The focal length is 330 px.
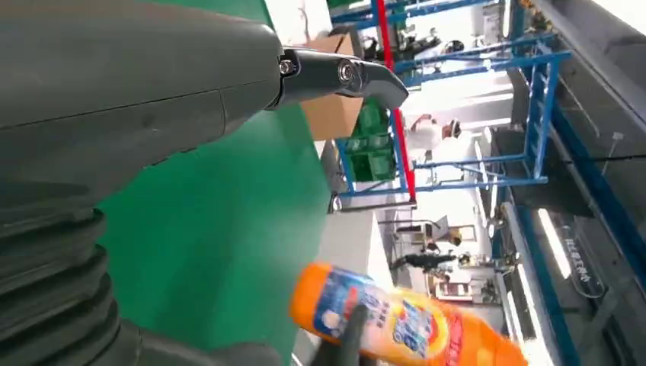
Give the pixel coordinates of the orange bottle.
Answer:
(397,321)

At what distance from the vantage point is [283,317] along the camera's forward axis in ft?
2.337

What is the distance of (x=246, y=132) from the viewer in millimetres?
614
